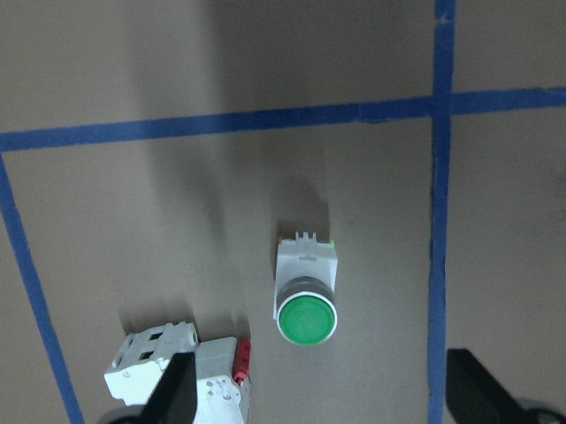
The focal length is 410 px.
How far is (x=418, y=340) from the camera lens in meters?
0.25

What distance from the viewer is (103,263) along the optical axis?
235mm

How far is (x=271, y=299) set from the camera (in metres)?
0.24

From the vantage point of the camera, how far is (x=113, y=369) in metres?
0.22

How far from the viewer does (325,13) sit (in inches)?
7.72

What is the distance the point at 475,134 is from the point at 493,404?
144 mm

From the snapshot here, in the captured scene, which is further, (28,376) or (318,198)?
(28,376)

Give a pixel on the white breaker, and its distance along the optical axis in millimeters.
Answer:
(213,395), 220 millimeters

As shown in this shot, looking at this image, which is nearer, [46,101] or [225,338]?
[46,101]

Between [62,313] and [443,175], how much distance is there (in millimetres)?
235

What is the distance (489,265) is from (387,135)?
99 millimetres

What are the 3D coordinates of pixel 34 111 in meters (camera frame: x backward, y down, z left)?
(-0.209, -0.050, 0.130)

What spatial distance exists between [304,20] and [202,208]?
11.0 cm

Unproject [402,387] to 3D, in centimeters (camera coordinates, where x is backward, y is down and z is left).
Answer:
(-26.3, 11.4, -7.4)

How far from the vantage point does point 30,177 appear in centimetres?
22.0

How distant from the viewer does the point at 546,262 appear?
9.28 inches

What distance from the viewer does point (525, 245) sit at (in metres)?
0.23

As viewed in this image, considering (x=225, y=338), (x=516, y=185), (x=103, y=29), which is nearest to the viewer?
(x=103, y=29)
